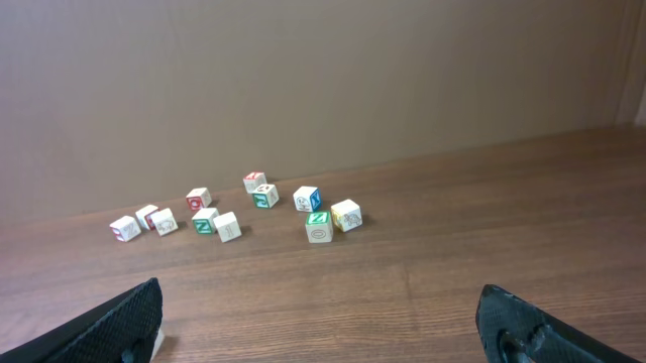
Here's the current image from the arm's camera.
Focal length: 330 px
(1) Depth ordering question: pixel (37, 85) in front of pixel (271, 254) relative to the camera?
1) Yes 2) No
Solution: 2
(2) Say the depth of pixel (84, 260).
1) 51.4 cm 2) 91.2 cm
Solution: 1
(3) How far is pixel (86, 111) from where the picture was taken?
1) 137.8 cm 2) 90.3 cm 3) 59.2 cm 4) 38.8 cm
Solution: 3
